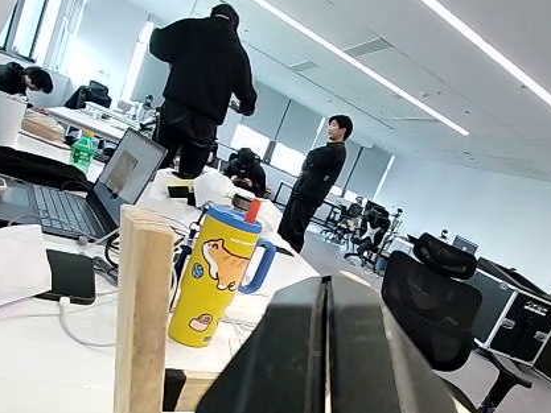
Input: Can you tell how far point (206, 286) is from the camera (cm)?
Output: 58.5 centimetres
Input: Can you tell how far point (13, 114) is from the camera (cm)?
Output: 132.5 centimetres
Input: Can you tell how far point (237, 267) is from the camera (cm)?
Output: 59.3 centimetres
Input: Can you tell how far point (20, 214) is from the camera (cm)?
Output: 87.0 centimetres
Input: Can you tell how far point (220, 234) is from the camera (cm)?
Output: 57.8 centimetres
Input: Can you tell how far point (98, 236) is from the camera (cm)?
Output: 89.4 centimetres
